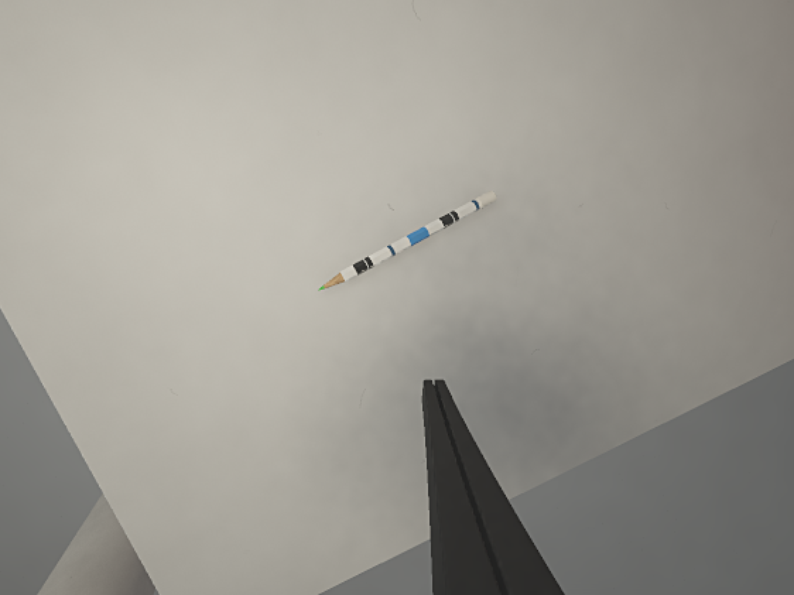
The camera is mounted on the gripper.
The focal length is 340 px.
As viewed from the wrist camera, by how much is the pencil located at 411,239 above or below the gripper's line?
You need 0.3 in up.
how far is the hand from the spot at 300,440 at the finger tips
That's about 6.0 in.
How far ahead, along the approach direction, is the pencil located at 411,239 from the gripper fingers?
Roughly 4.5 in ahead of the tips.
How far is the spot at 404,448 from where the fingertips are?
Looks like 6.4 in.
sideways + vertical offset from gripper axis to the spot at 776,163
Translate 12.4 in right and 1.7 in up.
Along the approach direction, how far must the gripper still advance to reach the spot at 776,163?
Estimated 7.8 in.
